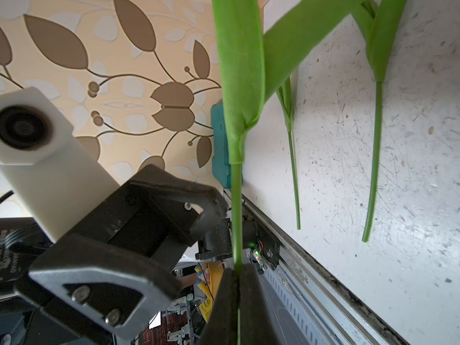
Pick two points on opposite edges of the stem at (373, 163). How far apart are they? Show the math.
True span: about 16.2 cm
Edge pixels: (367, 241), (381, 82)
Span in pixels = sqrt((381 - 367)^2 + (241 - 82)^2) = 160 px
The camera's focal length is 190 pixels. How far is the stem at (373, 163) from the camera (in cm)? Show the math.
Distance = focal length * true span / span in pixels = 190 * 16.2 / 160 = 19.2 cm
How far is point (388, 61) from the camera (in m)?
0.188
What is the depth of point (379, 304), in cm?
21.7
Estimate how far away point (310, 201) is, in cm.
30.9
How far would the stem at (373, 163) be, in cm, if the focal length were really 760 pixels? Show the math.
Distance = focal length * true span / span in pixels = 760 * 16.2 / 160 = 77.0 cm
